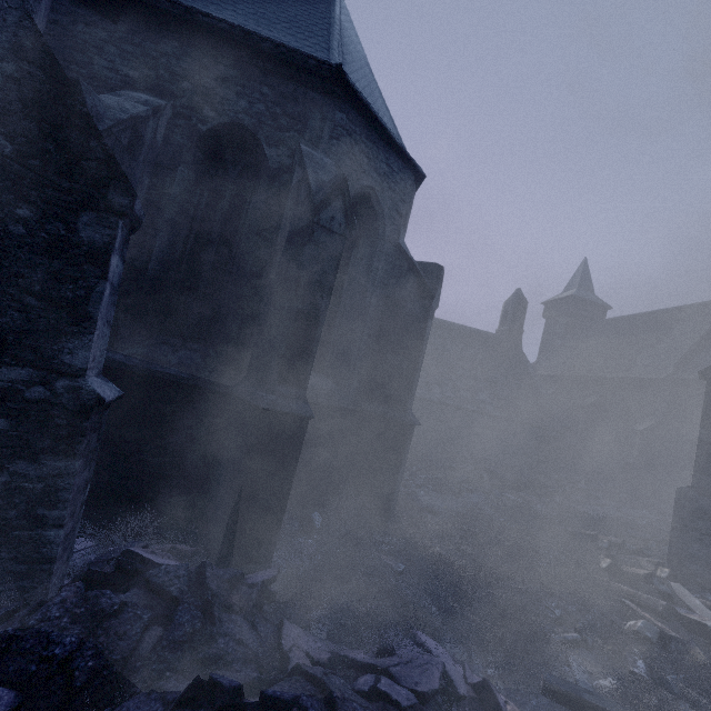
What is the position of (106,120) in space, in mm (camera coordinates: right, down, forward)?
(-2954, -2783, 4211)

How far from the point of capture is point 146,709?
7.55 ft

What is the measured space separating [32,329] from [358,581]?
4.48 metres

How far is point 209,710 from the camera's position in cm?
223

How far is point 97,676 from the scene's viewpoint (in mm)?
2312

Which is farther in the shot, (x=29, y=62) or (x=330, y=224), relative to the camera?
(x=330, y=224)

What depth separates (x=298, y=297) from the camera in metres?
4.38

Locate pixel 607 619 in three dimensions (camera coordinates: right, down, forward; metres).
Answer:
(3.67, 3.85, 5.19)

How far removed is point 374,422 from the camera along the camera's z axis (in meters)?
6.94

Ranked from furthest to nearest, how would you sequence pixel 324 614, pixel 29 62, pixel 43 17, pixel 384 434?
pixel 384 434 > pixel 43 17 > pixel 324 614 > pixel 29 62

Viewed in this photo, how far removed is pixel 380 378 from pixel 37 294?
5.33 m

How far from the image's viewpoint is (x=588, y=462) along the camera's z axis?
78.8ft

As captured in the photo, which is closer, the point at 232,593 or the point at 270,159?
the point at 232,593

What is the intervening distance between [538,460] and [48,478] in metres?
23.5

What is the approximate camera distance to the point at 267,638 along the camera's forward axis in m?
3.14

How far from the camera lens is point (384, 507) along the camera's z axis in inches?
263

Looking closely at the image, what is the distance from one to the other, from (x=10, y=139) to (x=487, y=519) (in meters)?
10.6

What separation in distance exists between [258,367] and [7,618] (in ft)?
10.2

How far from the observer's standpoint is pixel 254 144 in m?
5.76

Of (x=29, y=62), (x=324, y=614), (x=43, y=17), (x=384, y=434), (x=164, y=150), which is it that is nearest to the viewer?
(x=29, y=62)

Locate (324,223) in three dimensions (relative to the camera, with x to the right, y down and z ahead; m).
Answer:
(-0.39, -1.66, 4.49)

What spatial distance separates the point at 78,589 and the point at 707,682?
6.92m

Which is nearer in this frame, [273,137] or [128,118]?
[128,118]
